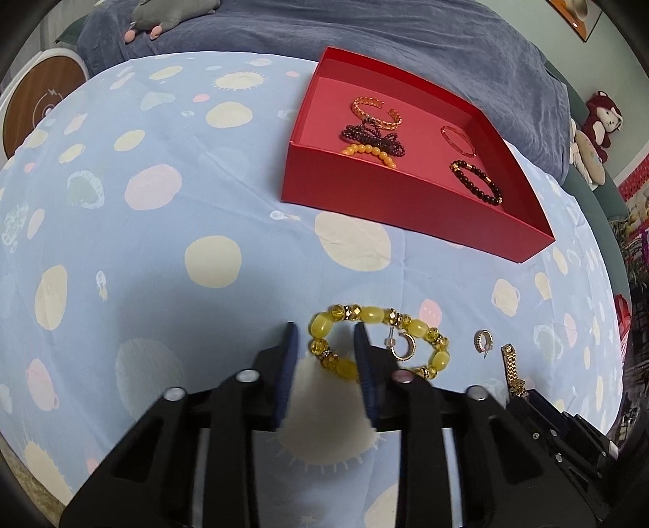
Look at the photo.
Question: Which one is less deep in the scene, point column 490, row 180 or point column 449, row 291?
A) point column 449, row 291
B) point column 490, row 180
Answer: A)

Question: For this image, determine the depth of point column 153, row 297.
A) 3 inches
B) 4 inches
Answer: B)

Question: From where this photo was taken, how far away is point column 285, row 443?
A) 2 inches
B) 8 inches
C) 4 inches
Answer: C)

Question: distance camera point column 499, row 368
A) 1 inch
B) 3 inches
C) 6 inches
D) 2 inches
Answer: C)

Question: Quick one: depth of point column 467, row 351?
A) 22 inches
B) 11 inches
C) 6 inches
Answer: C)

